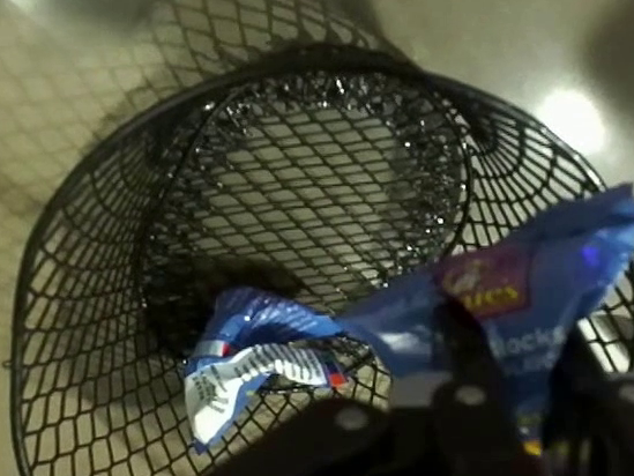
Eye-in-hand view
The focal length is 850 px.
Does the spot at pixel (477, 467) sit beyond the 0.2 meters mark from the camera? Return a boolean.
false
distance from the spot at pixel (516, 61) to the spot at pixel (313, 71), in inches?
2.9 inches
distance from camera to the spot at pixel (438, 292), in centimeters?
16.3 centimeters
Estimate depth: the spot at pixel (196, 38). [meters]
0.292 meters
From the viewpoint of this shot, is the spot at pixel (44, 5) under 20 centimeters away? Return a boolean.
false
